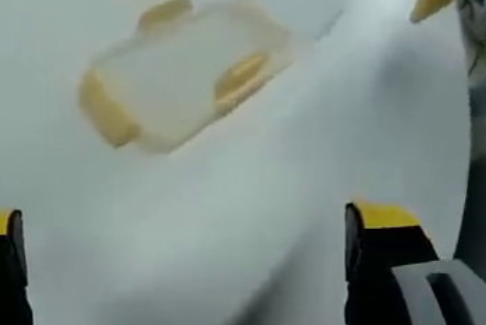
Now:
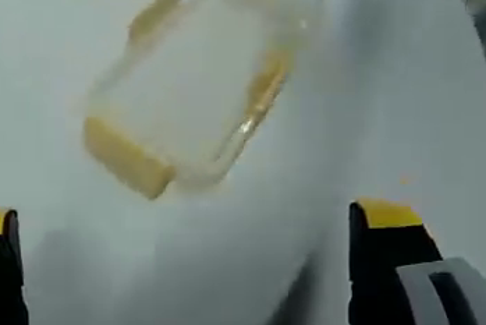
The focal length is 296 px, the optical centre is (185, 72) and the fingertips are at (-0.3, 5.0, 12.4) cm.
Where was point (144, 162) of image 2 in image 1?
[118, 118]
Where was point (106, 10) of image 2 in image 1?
[128, 2]
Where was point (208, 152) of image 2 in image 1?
[172, 125]
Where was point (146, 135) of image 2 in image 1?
[128, 100]
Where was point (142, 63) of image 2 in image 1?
[142, 49]
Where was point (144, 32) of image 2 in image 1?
[152, 26]
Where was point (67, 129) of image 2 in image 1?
[66, 82]
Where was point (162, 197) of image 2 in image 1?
[124, 147]
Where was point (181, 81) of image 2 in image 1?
[169, 69]
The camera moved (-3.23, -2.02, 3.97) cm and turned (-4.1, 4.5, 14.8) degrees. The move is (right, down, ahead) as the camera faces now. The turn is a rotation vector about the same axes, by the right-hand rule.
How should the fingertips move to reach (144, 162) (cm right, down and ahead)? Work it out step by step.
In image 1: (118, 118)
Lens distortion: small
Without the rotation = (118, 118) rotated by (4.1, -4.5, -14.8) degrees = (106, 116)
Shift in y = 116 − 162 = -46 px
Pixels from centre = 116 − 72 = 44 px
Depth = (focal length × move down − pixels from centre × move ahead) / shift = (296 × (-2.02) − 44 × 3.97) / (-46) = (-597.92 − 174.68) / (-46) = -772.6 / (-46) = 16.8 cm
Right of the camera ≈ -2.4 cm
Down from the camera ≈ 5.3 cm
From the fingertips = (right, down, depth) − fingertips = (-2.4, 5.3, 16.8) − (-0.3, 5.0, 12.4) = (-2.1, 0.3, 4.4) cm
Between the fingers? no
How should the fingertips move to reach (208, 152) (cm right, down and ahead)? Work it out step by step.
In image 1: (172, 125)
Lens distortion: small
Without the rotation = (172, 125) rotated by (4.1, -4.5, -14.8) degrees = (160, 108)
Shift in x = 160 − 208 = -48 px
Pixels from centre = 160 − 185 = -25 px
Depth = (focal length × move right − pixels from centre × move ahead) / shift = (296 × (-3.23) − (-25) × 3.97) / (-48) = (-956.08 − (-99.25)) / (-48) = -856.83 / (-48) = 17.9 cm
Right of the camera ≈ 1.4 cm
Down from the camera ≈ 5.0 cm
From the fingertips = (right, down, depth) − fingertips = (1.4, 5.0, 17.9) − (-0.3, 5.0, 12.4) = (1.7, 0.0, 5.5) cm
Between the fingers? no
